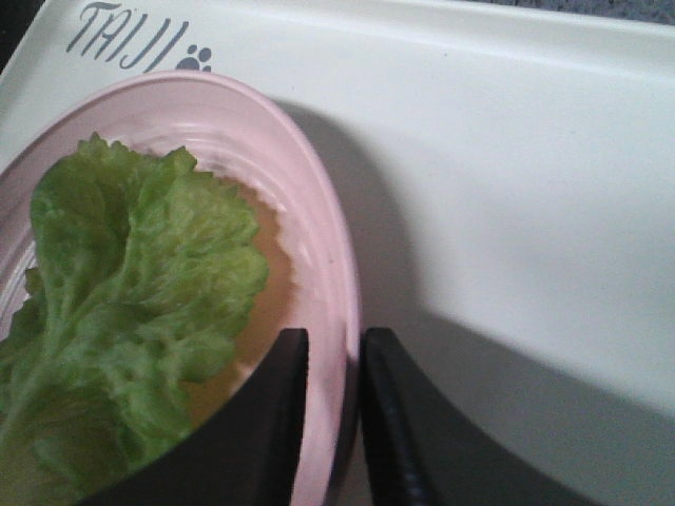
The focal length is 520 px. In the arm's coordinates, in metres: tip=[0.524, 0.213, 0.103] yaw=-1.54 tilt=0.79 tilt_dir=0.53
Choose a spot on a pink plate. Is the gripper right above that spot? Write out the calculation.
Pink plate: pixel (239, 136)
Where the gripper would land: (344, 369)
Gap right in the picture ≈ -0.050 m
Gap up in the picture ≈ 0.082 m
Picture right, in the arm's axes = (cos(yaw), sin(yaw)) = (cos(-1.54), sin(-1.54)) = (0.031, -1.000)
Picture up, in the arm's axes = (-sin(yaw), cos(yaw)) = (1.000, 0.031)
Move = gap right * picture right + gap up * picture up = -0.050 * (0.031, -1.000) + 0.082 * (1.000, 0.031) = (0.080, 0.053) m
Target = tip + move = (0.524, 0.213) + (0.080, 0.053) = (0.604, 0.266) m
Distance to move = sqrt(0.080^2 + 0.053^2) = 0.096 m
Lined up (within 0.02 m)? 0.096 >= 0.02, so no
